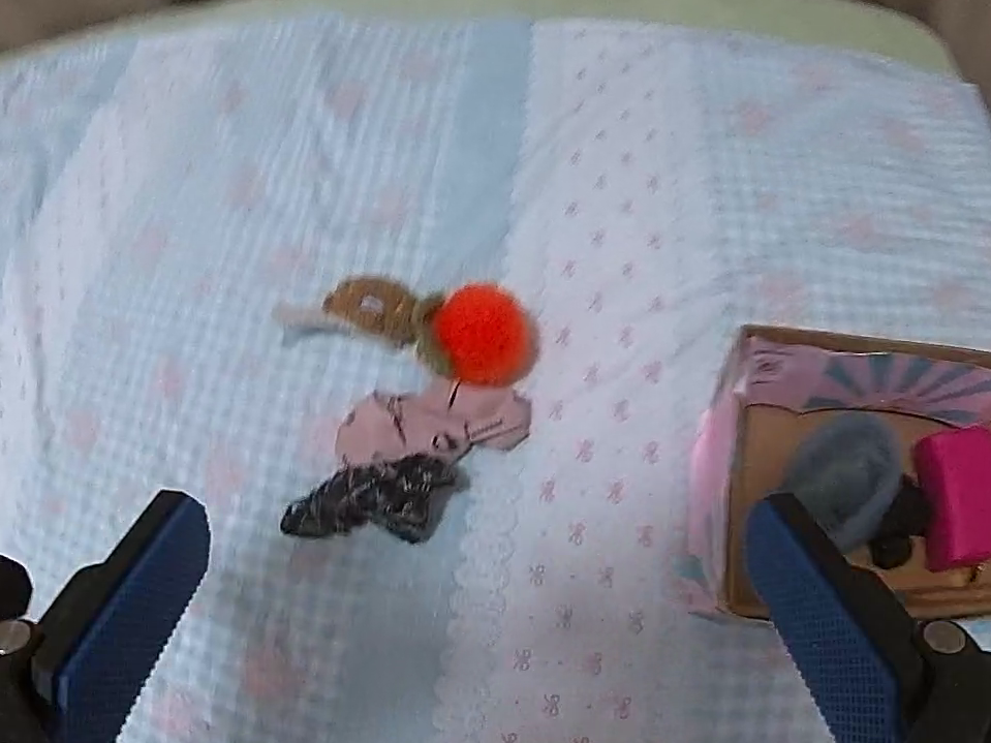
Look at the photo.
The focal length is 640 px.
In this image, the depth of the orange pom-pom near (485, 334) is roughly 45.0 centimeters.
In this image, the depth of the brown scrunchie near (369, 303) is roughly 48.2 centimeters.
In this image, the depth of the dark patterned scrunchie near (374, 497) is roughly 40.6 centimeters.
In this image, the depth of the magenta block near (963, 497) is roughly 32.3 centimeters.
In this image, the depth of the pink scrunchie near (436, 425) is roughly 44.0 centimeters.
